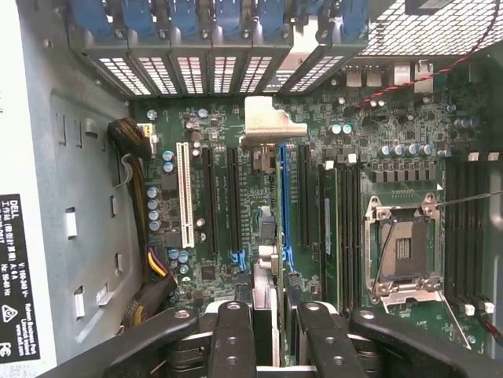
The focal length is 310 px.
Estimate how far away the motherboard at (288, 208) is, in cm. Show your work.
Actual span ≈ 27.2 cm
Endpoints: (149, 208), (445, 210)
Span in the image = sqrt((445 - 149)^2 + (210 - 208)^2) = 296 px
Depth = focal length * actual span / span in the image = 310 * 27.2 / 296 = 28.5 cm
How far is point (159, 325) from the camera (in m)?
0.093
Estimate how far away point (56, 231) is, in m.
0.127
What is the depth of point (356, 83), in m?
0.258
